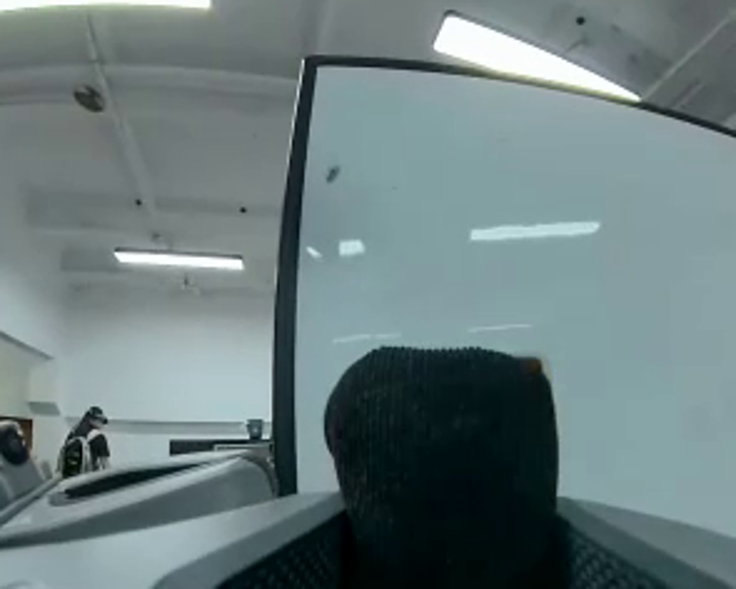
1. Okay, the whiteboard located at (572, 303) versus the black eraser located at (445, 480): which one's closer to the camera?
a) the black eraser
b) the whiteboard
a)
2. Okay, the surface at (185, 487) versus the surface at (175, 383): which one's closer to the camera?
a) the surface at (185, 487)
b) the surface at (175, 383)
a)
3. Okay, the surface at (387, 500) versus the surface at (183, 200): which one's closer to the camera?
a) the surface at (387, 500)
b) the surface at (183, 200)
a)
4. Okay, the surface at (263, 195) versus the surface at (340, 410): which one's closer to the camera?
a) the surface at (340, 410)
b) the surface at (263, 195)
a)
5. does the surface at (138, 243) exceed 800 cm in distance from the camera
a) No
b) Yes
a)
